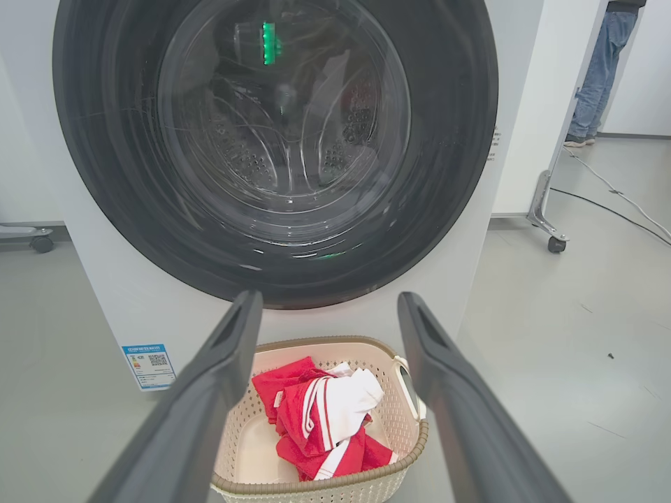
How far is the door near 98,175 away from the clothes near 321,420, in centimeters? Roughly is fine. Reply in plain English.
The direct distance between the door near 98,175 and the clothes near 321,420 works out to 41 centimeters.
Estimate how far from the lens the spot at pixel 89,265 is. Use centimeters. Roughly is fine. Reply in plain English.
The spot at pixel 89,265 sits 47 centimeters from the camera.
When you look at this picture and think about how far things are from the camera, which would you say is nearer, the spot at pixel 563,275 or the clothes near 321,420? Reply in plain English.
Comparing how far the spot at pixel 563,275 and the clothes near 321,420 are from the camera, the nearer is the clothes near 321,420.
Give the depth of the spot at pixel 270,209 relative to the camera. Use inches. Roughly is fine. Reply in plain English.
The range from the camera to the spot at pixel 270,209 is 20 inches.
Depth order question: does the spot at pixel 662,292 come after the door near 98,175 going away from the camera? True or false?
True
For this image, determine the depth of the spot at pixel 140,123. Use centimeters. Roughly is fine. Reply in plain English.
The distance between the lens and the spot at pixel 140,123 is 39 centimeters.
